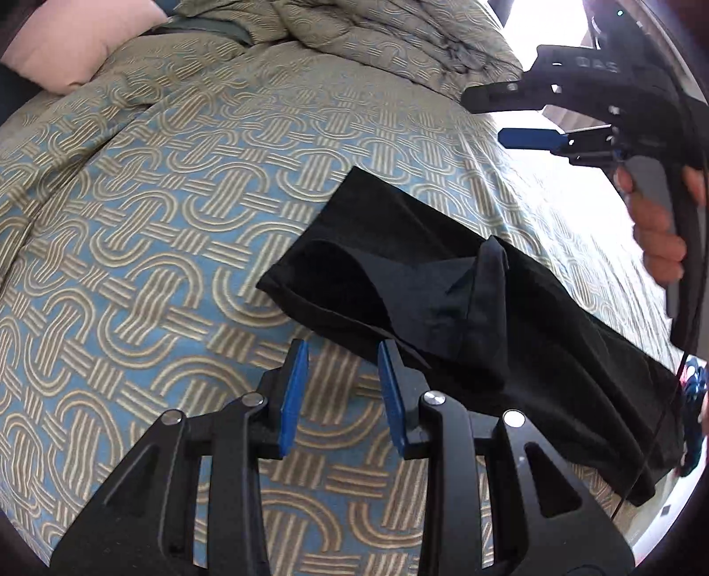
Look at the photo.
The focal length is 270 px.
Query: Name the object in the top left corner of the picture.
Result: A pink pillow
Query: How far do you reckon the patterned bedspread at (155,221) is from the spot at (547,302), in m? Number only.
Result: 0.350
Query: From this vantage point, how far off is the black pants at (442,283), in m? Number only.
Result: 0.198
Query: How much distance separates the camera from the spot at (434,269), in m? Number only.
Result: 0.208
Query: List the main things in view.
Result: Patterned bedding, black garment, pink pillow, two grippers, a person's hand
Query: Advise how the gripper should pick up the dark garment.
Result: Pinch a raised fold gently and lift slowly
